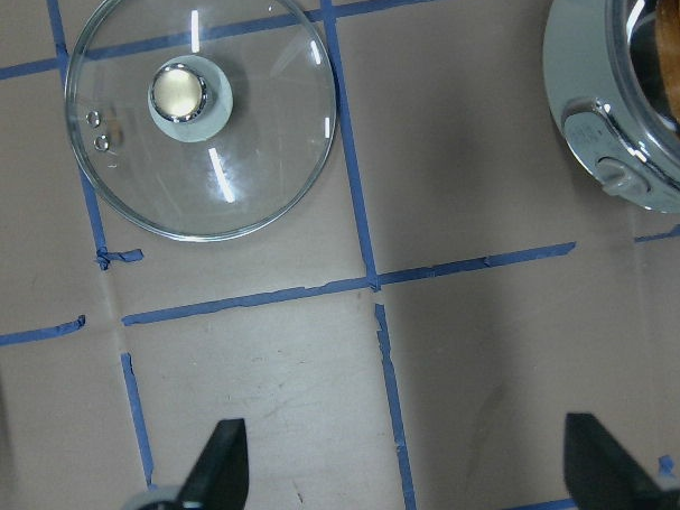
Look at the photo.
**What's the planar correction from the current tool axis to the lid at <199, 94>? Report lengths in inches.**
6 left; 6 up

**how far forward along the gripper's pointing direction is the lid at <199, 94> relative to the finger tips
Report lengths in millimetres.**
265

